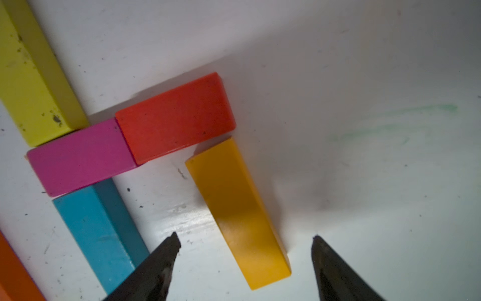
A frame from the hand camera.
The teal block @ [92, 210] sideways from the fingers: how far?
3.5 in to the left
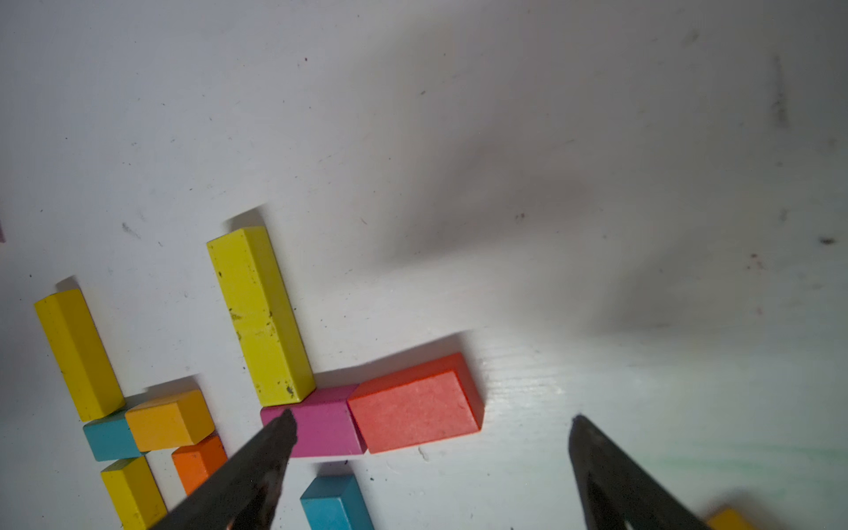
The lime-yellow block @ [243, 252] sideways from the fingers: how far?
3.6 in to the left
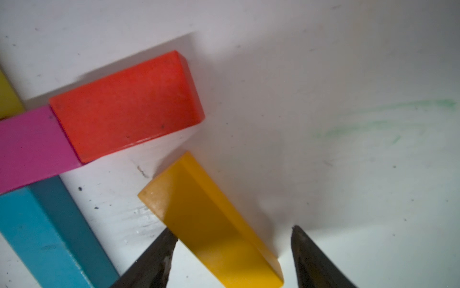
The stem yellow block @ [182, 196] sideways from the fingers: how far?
0.9 in to the left
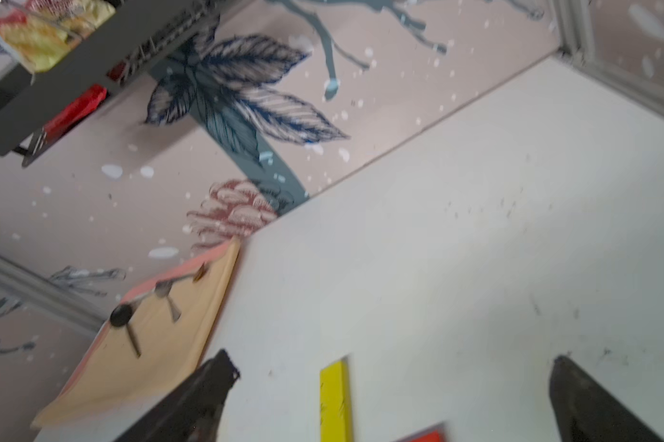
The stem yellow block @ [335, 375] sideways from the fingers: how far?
1.9 in to the left
